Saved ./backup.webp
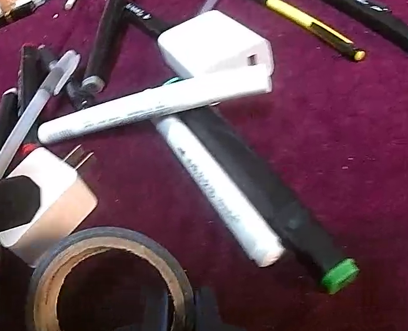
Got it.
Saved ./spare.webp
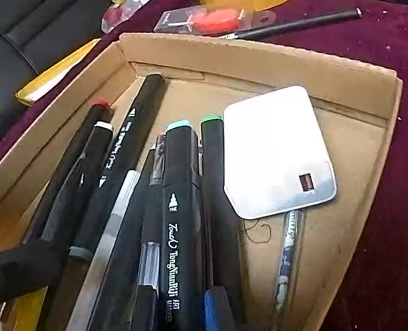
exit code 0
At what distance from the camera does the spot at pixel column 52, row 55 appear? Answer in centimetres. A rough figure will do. 100 cm
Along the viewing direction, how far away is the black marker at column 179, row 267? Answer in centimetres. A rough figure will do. 12 cm
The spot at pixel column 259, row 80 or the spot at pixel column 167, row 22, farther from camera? the spot at pixel column 167, row 22
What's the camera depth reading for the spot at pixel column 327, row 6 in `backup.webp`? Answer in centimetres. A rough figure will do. 25 cm
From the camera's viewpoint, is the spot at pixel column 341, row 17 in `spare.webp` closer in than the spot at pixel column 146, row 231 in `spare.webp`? nope
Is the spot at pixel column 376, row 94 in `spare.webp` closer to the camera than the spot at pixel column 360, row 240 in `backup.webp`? nope
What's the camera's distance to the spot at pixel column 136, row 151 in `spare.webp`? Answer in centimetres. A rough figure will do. 21 cm
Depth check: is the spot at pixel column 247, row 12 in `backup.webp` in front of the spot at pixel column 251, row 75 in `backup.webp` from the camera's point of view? nope
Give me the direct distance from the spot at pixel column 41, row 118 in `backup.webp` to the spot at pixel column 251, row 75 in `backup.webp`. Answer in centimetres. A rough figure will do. 14 cm
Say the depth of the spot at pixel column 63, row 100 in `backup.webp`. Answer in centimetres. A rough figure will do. 25 cm
